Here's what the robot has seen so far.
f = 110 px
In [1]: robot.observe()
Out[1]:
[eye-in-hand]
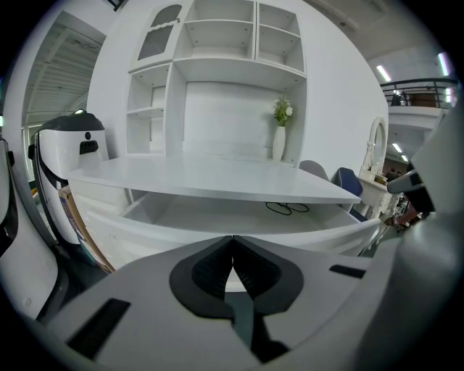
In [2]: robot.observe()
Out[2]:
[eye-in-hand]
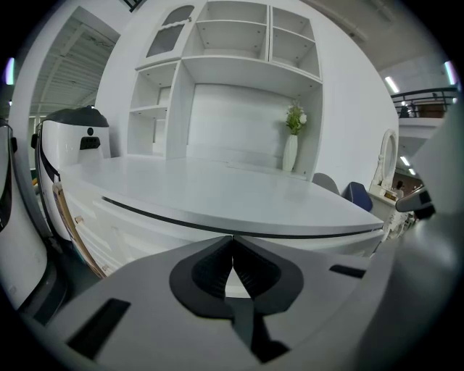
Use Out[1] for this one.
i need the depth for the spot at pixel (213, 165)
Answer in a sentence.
By my estimate, the spot at pixel (213, 165) is 361 millimeters from the camera.

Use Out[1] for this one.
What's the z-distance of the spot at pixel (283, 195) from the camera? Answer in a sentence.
The z-distance from the camera to the spot at pixel (283, 195) is 185 millimeters.

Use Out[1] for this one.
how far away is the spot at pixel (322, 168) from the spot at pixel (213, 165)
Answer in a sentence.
The estimated distance from the spot at pixel (322, 168) to the spot at pixel (213, 165) is 896 millimeters.

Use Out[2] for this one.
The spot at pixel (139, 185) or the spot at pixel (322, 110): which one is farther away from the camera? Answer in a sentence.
Out of the spot at pixel (139, 185) and the spot at pixel (322, 110), the one further from the camera is the spot at pixel (322, 110).

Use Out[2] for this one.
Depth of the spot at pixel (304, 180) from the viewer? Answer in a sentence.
The spot at pixel (304, 180) is at a depth of 469 millimeters.

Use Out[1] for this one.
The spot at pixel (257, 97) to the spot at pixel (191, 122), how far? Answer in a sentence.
The estimated distance from the spot at pixel (191, 122) to the spot at pixel (257, 97) is 480 millimeters.

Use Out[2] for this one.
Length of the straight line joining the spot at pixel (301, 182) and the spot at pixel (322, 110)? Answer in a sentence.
From the spot at pixel (301, 182) to the spot at pixel (322, 110) it is 376 millimeters.

